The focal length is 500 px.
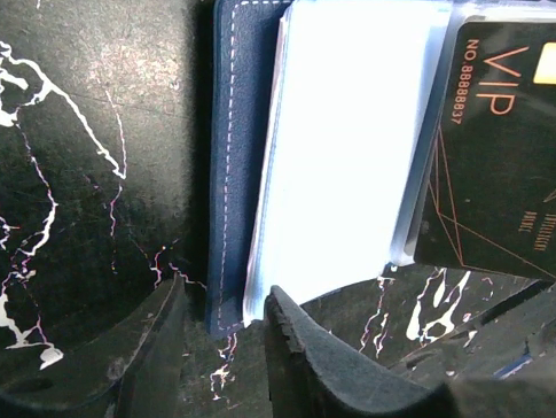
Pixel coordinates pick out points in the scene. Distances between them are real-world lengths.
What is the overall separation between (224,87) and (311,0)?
29 millimetres

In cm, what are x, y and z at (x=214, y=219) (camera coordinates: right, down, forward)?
(-1.8, 0.3, 14.2)

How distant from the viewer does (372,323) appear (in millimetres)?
227

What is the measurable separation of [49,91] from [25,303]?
0.184 feet

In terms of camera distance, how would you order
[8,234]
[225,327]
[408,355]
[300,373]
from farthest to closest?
1. [408,355]
2. [225,327]
3. [8,234]
4. [300,373]

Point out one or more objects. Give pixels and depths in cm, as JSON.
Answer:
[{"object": "black credit card marked VIP", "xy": [519, 146], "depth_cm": 15.6}]

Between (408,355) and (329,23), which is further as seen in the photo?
(408,355)

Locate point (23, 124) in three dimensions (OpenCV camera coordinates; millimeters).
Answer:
(-56, -19, 105)

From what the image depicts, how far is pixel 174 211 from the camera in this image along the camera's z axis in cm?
13.9

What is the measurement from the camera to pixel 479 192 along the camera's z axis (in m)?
0.167

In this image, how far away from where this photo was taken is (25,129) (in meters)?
0.106

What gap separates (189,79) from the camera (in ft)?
0.409

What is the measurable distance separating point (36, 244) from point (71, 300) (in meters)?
0.021

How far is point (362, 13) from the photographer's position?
0.436 feet

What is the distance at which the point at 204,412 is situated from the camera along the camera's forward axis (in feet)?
0.609

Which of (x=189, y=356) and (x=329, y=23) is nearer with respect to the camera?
(x=329, y=23)

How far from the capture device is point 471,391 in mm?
34

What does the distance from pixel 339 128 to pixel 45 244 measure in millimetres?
87
